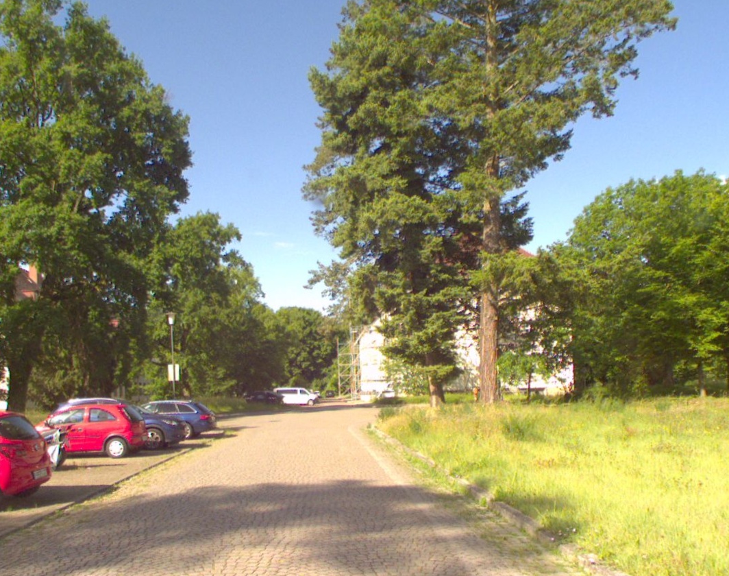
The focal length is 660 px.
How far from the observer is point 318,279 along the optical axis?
37.2 m

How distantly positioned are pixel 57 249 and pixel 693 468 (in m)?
33.0

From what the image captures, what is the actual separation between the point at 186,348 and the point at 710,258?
5550 centimetres

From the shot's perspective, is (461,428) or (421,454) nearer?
(421,454)

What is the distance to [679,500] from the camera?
7.52 metres

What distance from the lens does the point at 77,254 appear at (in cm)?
3536

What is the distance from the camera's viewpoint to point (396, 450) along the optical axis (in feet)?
55.6

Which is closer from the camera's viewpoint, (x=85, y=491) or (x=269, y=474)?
(x=85, y=491)

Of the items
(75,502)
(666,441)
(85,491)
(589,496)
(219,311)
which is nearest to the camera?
(589,496)

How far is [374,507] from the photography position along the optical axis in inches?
329

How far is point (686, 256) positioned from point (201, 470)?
33217 mm

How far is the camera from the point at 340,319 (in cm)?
3574

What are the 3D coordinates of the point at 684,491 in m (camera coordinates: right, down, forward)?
(3.81, 2.44, 8.12)

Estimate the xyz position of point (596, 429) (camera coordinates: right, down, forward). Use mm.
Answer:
(5745, 3559, 16963)

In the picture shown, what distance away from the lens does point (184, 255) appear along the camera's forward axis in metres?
40.2

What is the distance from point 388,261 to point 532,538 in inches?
1123

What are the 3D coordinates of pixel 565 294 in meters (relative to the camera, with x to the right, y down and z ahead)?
(8.04, 0.39, 28.27)

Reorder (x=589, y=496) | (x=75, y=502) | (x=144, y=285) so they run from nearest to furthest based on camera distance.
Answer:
(x=589, y=496), (x=75, y=502), (x=144, y=285)

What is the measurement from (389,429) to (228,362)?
2253 inches

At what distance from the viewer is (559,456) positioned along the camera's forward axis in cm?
1230

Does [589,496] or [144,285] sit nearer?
[589,496]

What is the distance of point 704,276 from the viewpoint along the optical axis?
37.2 meters

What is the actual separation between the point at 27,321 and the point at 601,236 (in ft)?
155
